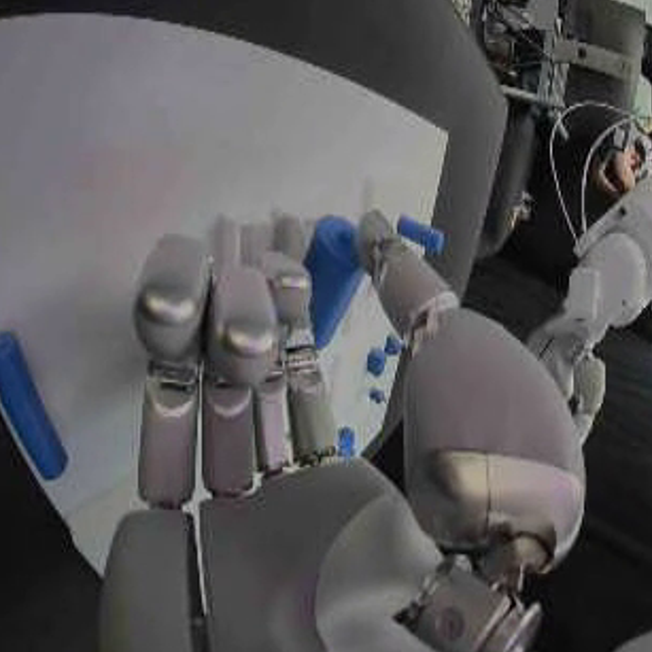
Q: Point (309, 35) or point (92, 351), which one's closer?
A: Point (92, 351)
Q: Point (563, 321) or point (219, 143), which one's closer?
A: Point (219, 143)
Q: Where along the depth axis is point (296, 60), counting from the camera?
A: 0.115m
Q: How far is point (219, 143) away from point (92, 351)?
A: 0.089m
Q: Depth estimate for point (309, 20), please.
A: 0.112m
